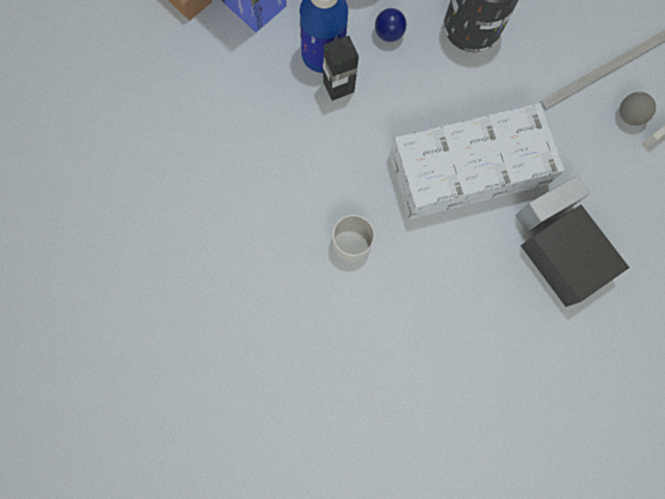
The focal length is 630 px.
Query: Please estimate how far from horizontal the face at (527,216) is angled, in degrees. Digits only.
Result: 90
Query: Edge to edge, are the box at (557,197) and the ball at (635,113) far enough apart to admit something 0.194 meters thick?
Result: Nope.
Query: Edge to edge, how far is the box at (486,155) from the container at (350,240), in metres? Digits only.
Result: 0.050
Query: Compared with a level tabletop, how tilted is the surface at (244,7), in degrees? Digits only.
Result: 90
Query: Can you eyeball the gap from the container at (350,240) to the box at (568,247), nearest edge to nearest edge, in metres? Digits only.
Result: 0.173
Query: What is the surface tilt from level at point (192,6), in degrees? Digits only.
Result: 90
